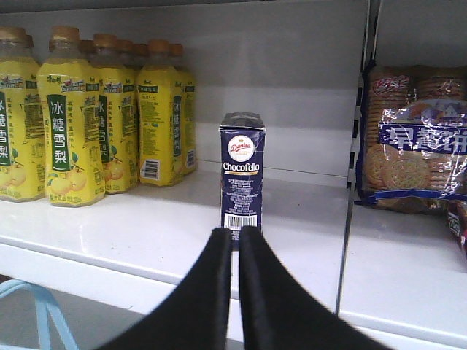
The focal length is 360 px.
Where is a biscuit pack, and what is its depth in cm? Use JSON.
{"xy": [412, 158], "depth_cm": 44.4}
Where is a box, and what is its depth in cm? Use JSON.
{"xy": [242, 130], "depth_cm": 32.0}
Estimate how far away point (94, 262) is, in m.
0.330
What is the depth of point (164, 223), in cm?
41.4
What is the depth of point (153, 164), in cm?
54.0
